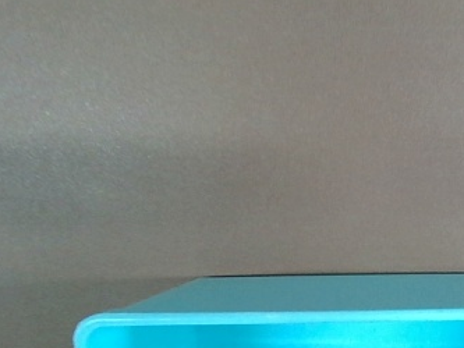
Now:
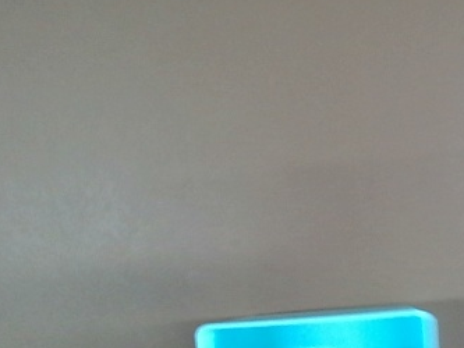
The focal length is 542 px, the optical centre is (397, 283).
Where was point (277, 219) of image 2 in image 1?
[262, 93]
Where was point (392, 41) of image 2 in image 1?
out of view
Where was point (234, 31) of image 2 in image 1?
out of view
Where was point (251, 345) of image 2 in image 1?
[203, 331]
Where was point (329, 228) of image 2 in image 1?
[362, 121]
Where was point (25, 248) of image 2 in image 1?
out of view
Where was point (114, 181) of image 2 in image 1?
out of view
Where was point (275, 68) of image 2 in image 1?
out of view
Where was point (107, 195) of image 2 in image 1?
out of view
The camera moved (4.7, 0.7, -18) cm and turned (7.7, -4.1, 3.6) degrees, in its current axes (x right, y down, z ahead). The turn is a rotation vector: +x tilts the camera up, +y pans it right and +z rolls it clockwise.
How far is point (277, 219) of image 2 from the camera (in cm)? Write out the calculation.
Same point in image 1: (262, 93)
Lens distortion: small
With the camera's turn undone = (262, 93) rotated by (-7.7, 4.1, -3.6) degrees = (298, 181)
Shift in y = 181 - 219 = -38 px
Pixels from centre = 181 - 283 = -102 px
Depth = (focal length * move down - pixels from centre * move ahead) / shift = (542 * 0.7 - (-102) * (-18)) / (-38) = (379.4 - 1836) / (-38) = -1456.6 / (-38) = 38.3 cm
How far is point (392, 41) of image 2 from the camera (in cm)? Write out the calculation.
Same point in image 1: out of view, so can't triangulate
Depth ≈ 37.1 cm
